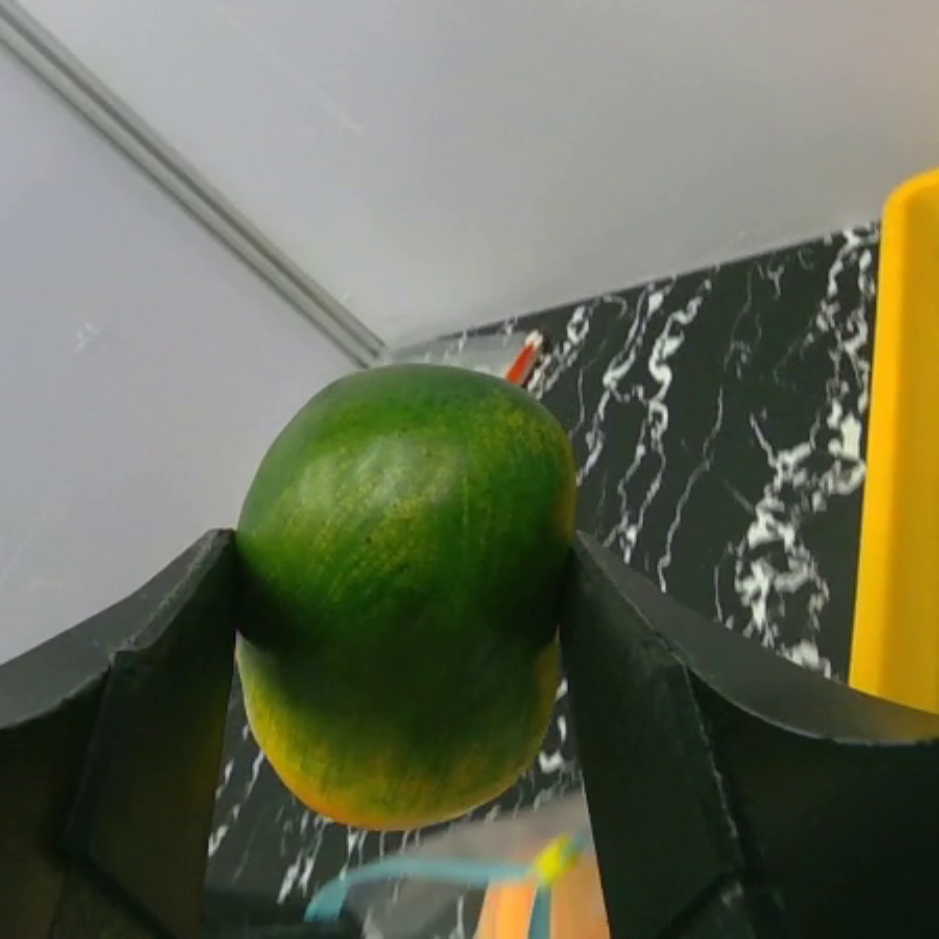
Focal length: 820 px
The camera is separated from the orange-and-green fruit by 119 mm.
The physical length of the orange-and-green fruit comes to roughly 78 mm.
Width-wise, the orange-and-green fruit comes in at 51 mm.
